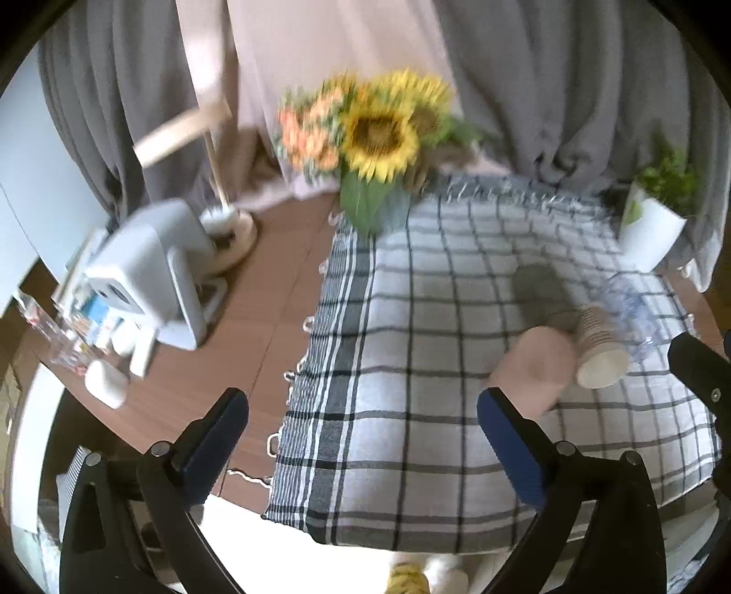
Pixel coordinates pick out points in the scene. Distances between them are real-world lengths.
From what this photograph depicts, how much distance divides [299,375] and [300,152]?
0.262 meters

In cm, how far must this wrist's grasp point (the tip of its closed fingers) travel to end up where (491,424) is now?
6.3

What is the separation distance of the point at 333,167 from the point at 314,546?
41.2 centimetres

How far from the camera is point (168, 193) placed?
0.565 m

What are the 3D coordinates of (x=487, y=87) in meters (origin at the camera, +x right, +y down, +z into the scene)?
(0.234, -0.413, 0.360)

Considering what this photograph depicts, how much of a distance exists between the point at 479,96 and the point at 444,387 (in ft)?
1.775

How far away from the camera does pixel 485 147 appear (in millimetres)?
501

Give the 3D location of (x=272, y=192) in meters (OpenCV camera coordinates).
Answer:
(-0.213, -0.278, 0.599)

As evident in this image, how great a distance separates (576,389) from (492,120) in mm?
514

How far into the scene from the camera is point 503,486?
209 millimetres

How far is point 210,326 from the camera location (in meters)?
0.395

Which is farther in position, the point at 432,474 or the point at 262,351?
the point at 262,351

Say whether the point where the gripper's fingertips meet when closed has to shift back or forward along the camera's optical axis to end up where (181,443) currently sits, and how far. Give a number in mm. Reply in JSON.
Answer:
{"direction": "back", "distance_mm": 65}

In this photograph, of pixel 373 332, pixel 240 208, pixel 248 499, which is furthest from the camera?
pixel 240 208

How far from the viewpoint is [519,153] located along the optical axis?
0.437m

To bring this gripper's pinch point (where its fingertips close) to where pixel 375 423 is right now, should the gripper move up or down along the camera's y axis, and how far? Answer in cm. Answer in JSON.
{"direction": "down", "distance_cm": 8.2}

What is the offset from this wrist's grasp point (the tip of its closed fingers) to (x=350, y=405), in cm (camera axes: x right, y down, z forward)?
(-1.2, 6.8, 15.9)

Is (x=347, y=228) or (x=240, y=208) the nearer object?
(x=347, y=228)

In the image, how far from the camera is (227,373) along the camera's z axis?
0.337m

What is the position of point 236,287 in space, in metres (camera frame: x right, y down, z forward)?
(-0.212, -0.038, 0.441)

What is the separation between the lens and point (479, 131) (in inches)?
18.63

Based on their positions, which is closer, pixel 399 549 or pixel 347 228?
pixel 399 549

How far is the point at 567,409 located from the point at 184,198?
0.915 meters

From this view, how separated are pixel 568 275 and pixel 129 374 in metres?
0.753

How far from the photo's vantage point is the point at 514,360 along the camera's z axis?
20.4 cm

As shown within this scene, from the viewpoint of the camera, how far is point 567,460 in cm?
5.6

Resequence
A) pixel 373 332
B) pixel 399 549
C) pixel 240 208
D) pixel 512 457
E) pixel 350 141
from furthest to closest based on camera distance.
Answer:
pixel 240 208 → pixel 373 332 → pixel 350 141 → pixel 399 549 → pixel 512 457
